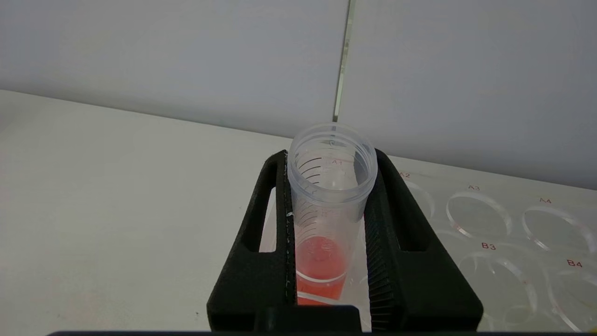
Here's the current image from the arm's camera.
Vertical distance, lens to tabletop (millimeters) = 186
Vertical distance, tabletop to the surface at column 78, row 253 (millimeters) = 0
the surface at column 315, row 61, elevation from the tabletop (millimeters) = 73
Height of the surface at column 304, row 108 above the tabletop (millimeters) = 27
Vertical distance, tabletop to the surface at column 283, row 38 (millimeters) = 89
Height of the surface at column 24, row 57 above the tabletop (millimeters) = 39
